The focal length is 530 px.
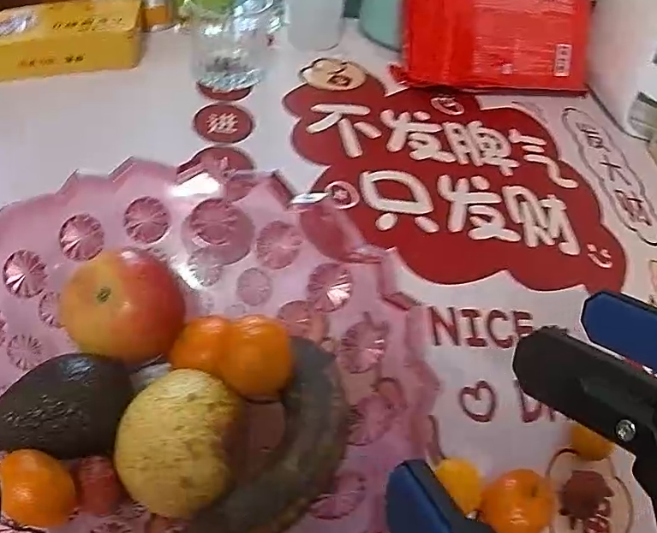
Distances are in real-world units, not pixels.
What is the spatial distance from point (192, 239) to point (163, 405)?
0.134m

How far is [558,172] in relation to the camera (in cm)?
52.2

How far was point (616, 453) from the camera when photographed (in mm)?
331

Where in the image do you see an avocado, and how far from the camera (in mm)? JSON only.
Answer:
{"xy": [58, 404], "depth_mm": 220}

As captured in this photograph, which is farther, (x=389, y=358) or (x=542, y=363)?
(x=389, y=358)

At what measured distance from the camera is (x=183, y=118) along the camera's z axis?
46.4 cm

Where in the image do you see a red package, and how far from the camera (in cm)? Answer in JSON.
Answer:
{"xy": [491, 19], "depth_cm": 51.3}

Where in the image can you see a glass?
[225,44]

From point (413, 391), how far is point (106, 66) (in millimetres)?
457

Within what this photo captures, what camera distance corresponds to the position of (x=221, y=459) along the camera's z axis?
21.9 cm

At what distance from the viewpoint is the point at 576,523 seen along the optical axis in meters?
0.293

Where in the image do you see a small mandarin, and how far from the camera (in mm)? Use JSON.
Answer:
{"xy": [37, 489], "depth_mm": 187}

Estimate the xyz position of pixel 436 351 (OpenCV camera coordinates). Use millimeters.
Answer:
(75, 55, 353)

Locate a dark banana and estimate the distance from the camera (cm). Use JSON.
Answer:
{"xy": [302, 429], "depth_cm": 23.9}

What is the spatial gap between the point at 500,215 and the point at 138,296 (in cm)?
32.5

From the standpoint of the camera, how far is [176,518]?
219mm

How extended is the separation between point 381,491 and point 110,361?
15.3 cm

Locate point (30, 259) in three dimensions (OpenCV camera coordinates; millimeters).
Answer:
(-179, -7, 283)

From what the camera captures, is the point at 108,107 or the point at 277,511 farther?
the point at 108,107

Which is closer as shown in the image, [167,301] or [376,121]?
[167,301]

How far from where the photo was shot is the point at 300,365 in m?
0.270

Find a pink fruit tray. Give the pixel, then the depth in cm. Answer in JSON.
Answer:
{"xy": [20, 275], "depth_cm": 27.6}

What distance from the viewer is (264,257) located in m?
0.327
